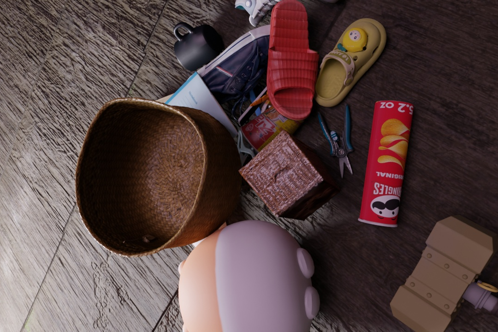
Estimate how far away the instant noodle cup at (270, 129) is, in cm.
90.7
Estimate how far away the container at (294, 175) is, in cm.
80.8
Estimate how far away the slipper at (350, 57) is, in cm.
83.0
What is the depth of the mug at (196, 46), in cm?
103.8
